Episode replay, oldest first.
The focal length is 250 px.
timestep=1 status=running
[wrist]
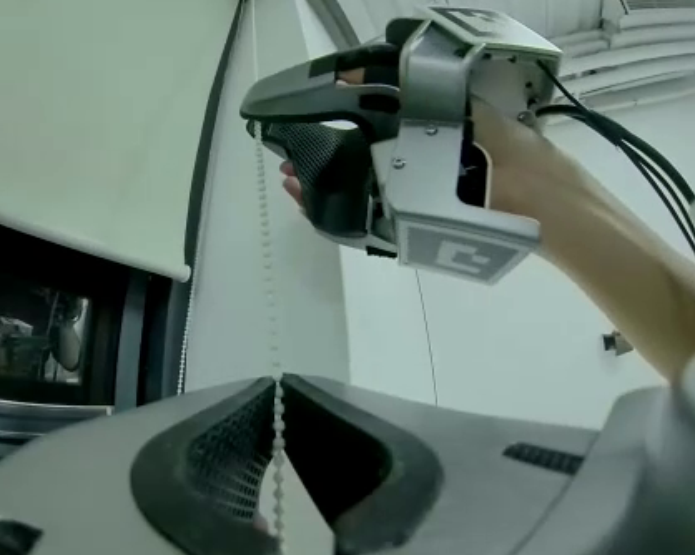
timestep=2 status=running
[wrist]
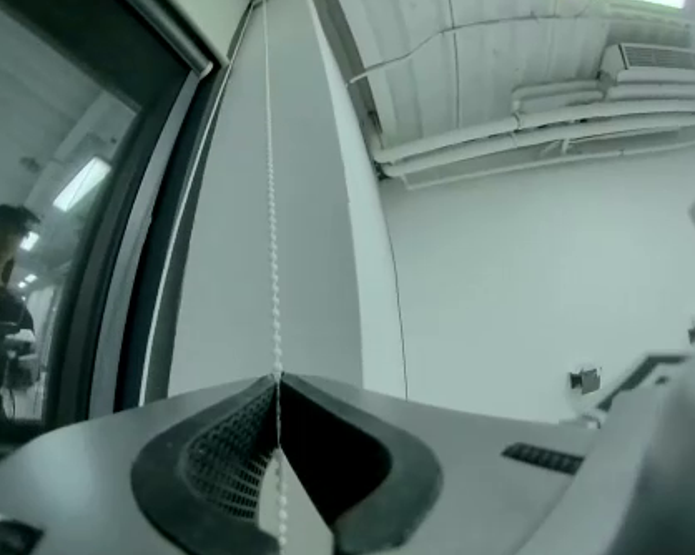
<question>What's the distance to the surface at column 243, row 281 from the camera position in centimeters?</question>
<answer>26.7 cm</answer>
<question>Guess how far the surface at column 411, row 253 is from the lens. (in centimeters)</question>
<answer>178.8 cm</answer>
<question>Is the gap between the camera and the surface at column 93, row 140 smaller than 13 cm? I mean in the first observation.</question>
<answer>nope</answer>
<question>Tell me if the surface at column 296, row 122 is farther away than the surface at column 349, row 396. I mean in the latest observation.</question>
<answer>yep</answer>
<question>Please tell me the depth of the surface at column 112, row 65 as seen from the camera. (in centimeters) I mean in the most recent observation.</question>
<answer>20.0 cm</answer>
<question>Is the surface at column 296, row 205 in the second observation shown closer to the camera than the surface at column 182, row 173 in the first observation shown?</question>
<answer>yep</answer>
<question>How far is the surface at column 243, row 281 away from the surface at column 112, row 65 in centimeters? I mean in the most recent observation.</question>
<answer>42.5 cm</answer>
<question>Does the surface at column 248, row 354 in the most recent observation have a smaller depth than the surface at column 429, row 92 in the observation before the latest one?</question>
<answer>nope</answer>
